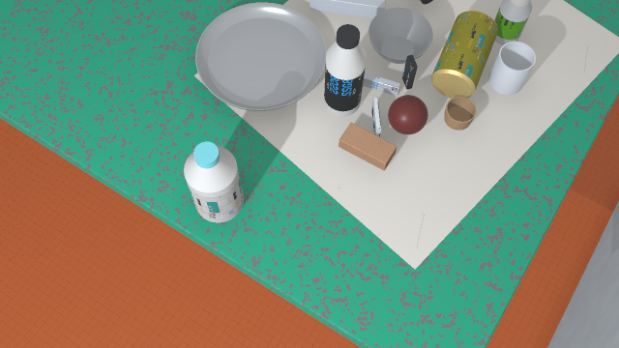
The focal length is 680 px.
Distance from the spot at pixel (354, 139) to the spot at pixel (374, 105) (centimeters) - 5.9 cm
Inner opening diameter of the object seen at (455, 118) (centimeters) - 4.0 cm
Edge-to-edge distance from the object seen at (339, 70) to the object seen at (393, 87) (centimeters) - 1.3 cm
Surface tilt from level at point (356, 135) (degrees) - 0°
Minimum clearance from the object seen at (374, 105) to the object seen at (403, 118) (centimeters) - 1.2 cm
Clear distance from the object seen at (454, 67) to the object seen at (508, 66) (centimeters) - 1.1 cm
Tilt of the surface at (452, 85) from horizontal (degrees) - 90°
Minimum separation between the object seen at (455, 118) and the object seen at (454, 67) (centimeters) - 0.5 cm
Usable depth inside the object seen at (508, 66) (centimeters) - 6.0 cm
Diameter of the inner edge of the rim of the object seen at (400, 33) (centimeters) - 9.4 cm
